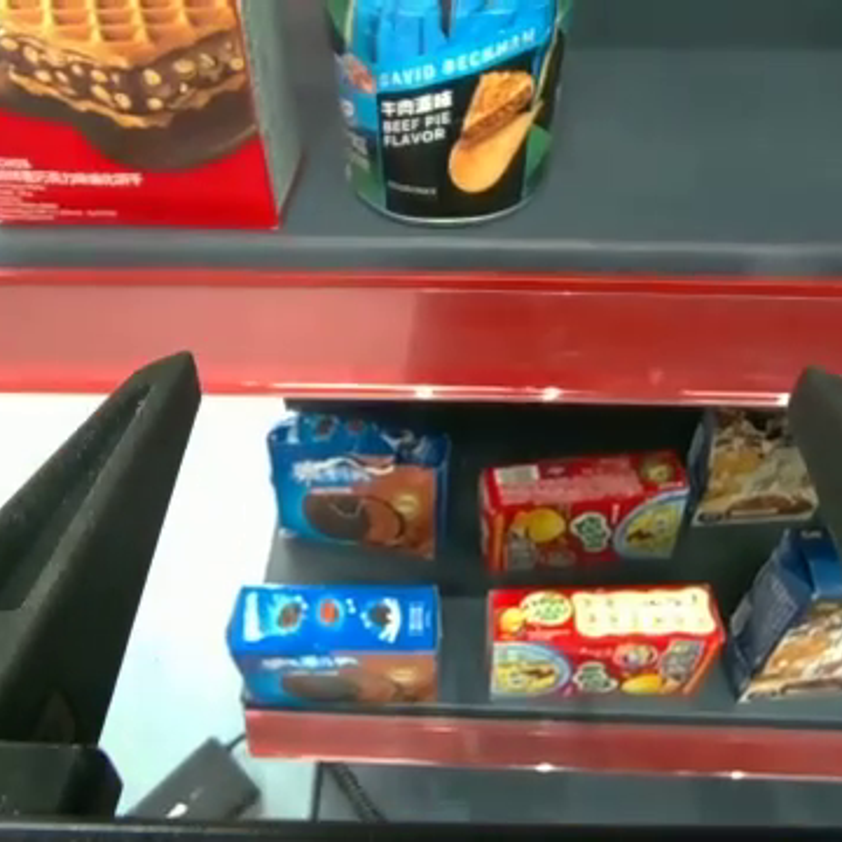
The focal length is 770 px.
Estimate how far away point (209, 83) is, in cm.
19.9
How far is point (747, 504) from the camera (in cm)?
58.7
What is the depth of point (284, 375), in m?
0.238
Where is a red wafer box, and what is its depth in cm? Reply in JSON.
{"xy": [94, 106], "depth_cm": 20.5}
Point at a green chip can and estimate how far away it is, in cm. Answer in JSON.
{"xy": [443, 106], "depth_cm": 20.5}
